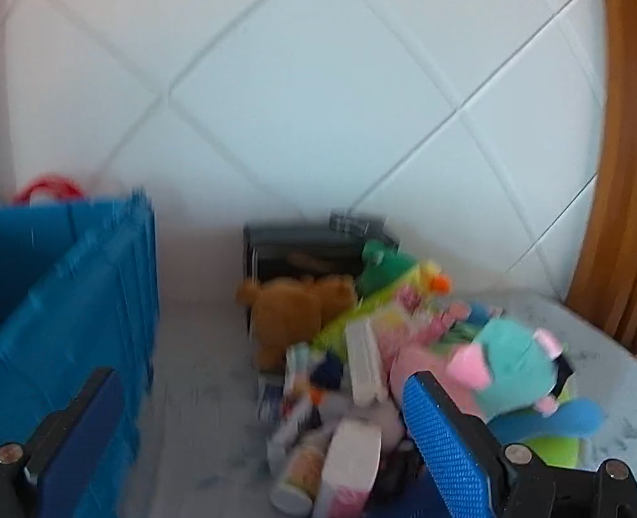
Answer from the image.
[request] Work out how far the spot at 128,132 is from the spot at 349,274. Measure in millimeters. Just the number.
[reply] 490
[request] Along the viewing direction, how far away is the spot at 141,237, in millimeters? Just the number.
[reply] 426
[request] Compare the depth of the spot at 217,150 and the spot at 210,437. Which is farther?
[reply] spot at 217,150
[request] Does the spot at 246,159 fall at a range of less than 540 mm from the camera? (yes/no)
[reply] No
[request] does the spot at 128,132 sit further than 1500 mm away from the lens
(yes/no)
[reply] No
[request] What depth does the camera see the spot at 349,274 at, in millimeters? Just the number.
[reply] 702
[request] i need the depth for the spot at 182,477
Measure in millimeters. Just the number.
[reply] 407
